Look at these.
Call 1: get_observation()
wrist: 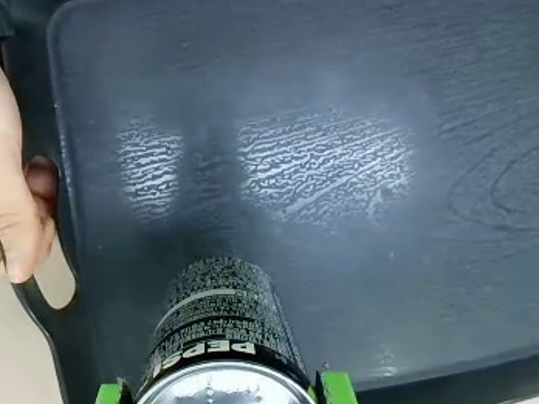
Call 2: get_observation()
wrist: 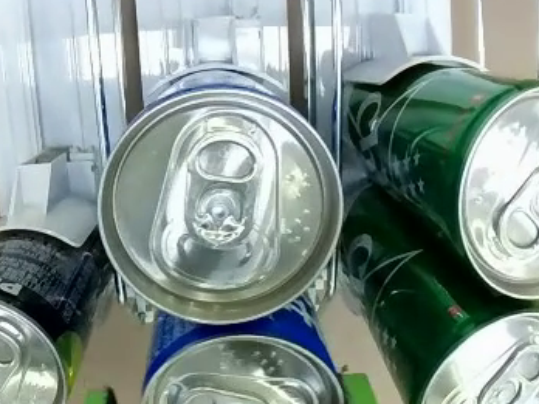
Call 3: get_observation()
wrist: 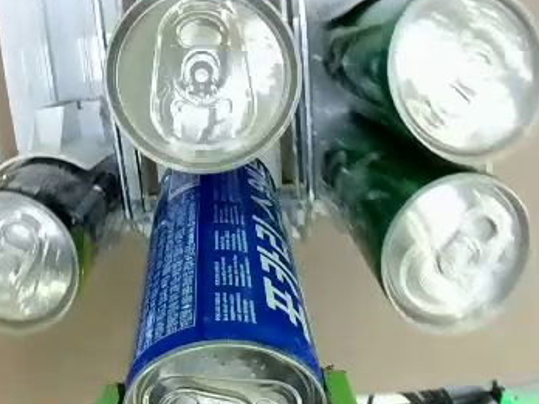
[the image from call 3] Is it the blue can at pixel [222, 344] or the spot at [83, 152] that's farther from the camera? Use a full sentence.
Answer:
Between the blue can at pixel [222, 344] and the spot at [83, 152], the object deeper in the scene is the spot at [83, 152].
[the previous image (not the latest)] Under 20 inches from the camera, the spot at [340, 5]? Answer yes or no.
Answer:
yes
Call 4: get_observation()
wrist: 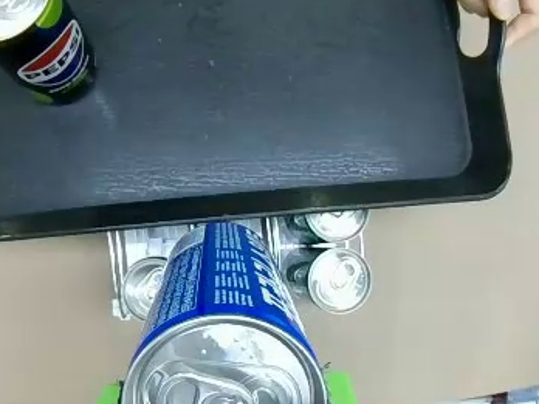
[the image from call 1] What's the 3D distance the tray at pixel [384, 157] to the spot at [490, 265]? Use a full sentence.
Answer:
The tray at pixel [384, 157] and the spot at [490, 265] are 4.0 inches apart.
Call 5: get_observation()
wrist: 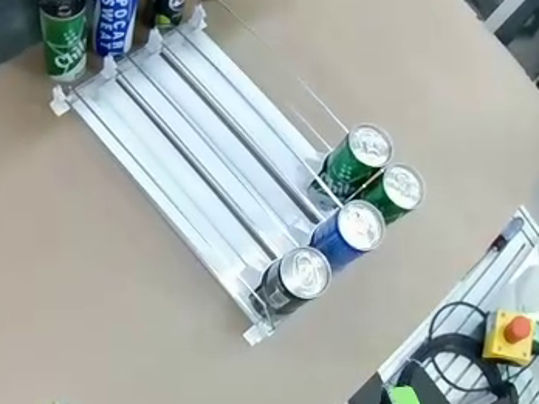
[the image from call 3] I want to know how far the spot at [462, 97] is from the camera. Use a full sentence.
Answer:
Measured from the camera, the spot at [462, 97] is 5.9 inches away.
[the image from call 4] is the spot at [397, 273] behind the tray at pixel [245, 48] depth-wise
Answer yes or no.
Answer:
yes
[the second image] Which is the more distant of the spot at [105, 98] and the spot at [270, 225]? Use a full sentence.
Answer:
Comparing how far the spot at [105, 98] and the spot at [270, 225] are from the camera, the farther is the spot at [105, 98].
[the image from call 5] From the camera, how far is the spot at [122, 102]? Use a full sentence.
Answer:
The distance from the camera to the spot at [122, 102] comes out to 26.6 inches.
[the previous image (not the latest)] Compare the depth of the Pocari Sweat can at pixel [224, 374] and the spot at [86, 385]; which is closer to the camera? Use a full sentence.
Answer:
Checking the Pocari Sweat can at pixel [224, 374] against the spot at [86, 385], the one with less depth is the Pocari Sweat can at pixel [224, 374].
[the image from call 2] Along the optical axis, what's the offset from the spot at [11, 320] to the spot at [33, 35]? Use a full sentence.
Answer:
Behind the spot at [11, 320], at a greater camera distance, sits the spot at [33, 35], by 3.4 inches.
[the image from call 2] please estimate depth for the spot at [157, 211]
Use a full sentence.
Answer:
The image puts the spot at [157, 211] at a depth of 4.5 inches.
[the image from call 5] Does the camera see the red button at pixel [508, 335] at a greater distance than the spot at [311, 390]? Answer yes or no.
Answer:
yes
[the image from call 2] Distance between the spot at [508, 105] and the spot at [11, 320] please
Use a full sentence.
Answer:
From the spot at [508, 105] to the spot at [11, 320] it is 5.4 inches.
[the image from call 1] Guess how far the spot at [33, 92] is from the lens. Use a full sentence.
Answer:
The camera depth at the spot at [33, 92] is 11.1 inches.
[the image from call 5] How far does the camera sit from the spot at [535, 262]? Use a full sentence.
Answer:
From where the picture was taken, the spot at [535, 262] is about 38.7 inches away.
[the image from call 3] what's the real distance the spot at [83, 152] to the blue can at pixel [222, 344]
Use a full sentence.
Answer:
The Euclidean distance from the spot at [83, 152] to the blue can at pixel [222, 344] measures 5.9 inches.
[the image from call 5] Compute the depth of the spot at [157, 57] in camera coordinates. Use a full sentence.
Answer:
The camera depth at the spot at [157, 57] is 28.1 inches.
